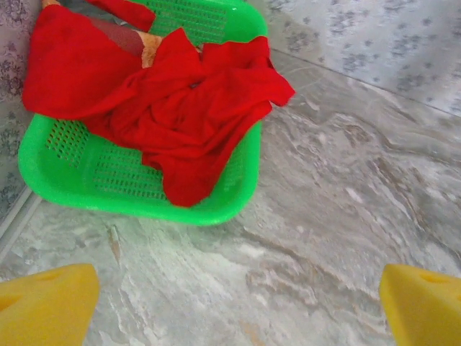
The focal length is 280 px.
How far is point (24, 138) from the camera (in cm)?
30.7
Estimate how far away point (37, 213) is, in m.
0.371
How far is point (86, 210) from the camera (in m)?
0.383
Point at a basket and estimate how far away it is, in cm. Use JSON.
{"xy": [73, 167], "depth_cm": 37.5}
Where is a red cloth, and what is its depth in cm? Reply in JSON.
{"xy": [184, 109], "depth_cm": 42.1}
